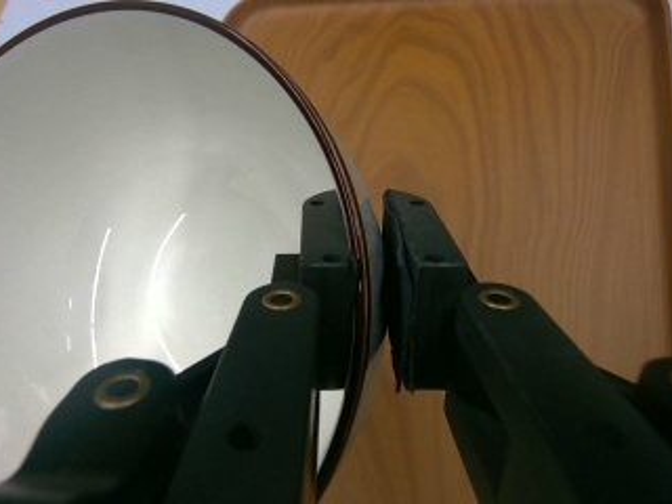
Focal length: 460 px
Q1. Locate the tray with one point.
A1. x=538, y=127

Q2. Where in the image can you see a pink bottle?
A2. I can't find the pink bottle in this picture.

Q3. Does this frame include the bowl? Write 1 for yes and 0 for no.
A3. 1

